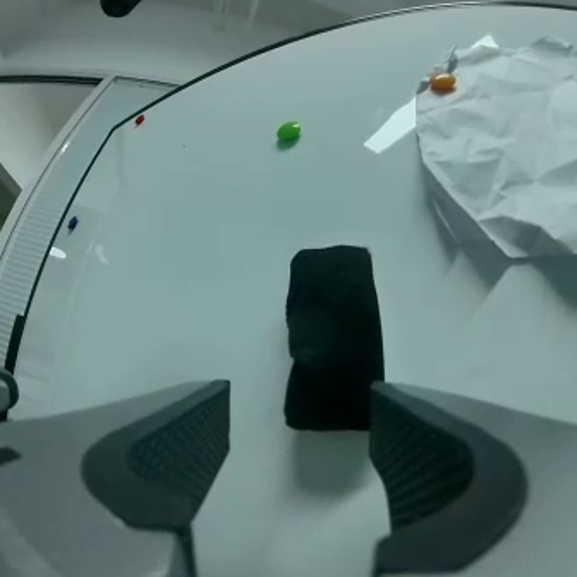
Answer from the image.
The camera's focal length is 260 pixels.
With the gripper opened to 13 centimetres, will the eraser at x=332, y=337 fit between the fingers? yes
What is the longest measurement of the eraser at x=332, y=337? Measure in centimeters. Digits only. 10.9
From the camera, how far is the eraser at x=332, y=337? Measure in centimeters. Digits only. 13.8
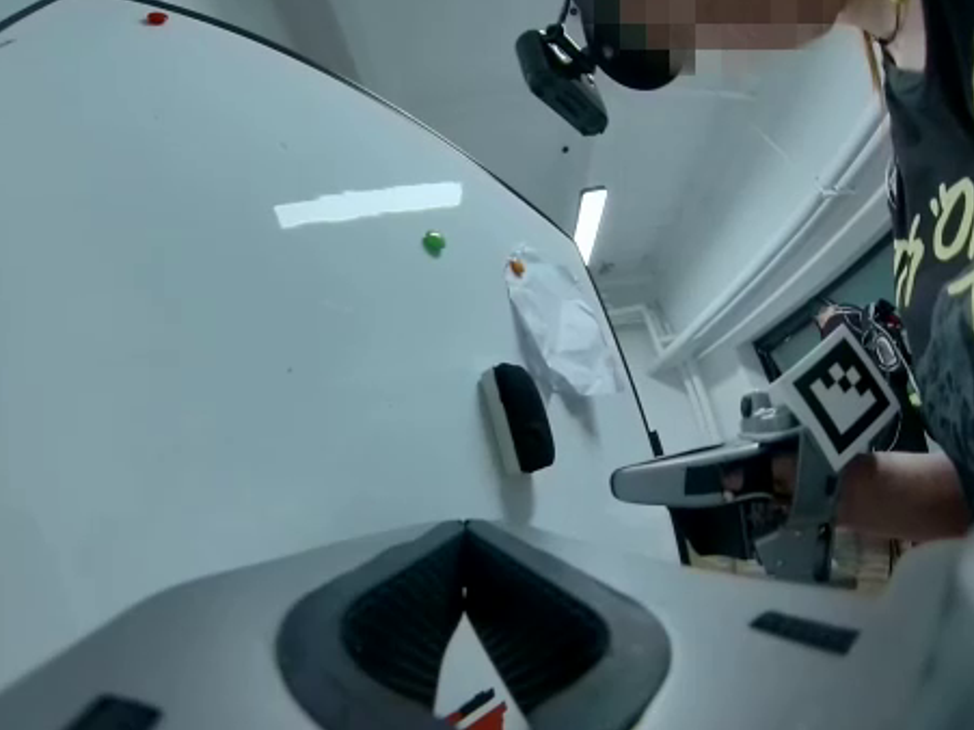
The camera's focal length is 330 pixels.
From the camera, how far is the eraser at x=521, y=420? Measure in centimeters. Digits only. 30.3
